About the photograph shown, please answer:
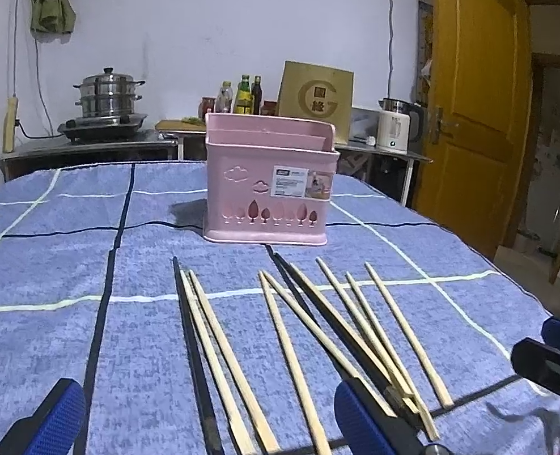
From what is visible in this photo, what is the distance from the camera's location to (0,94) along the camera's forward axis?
37.98 inches

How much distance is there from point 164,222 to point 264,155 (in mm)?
148

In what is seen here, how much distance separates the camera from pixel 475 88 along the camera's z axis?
152.9 cm

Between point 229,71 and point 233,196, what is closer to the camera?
point 233,196

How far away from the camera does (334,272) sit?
0.348 m

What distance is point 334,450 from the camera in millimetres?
157

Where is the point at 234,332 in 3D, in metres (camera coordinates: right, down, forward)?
(-0.031, 0.075, 0.240)

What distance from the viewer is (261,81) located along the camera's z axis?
5.484 ft

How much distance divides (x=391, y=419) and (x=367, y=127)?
5.577 feet

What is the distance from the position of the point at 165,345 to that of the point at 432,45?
1.868 meters

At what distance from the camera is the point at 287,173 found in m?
0.377

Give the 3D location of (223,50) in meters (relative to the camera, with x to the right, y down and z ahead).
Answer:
(-0.239, -0.902, 1.579)

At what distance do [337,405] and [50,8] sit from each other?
1884 mm

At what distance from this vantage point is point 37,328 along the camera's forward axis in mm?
201

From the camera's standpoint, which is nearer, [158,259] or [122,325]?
[122,325]

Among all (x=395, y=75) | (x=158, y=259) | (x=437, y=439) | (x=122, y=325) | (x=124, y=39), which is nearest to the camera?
(x=437, y=439)

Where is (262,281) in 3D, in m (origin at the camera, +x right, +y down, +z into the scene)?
(-0.015, 0.048, 0.308)

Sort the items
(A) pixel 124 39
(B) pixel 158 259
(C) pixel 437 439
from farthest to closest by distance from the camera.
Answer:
(A) pixel 124 39 → (B) pixel 158 259 → (C) pixel 437 439

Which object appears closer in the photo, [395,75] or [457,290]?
[457,290]

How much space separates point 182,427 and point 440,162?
5.738 ft

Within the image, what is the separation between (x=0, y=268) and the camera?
0.872 feet

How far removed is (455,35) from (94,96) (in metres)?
1.703

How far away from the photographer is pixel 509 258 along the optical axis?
8.917 feet
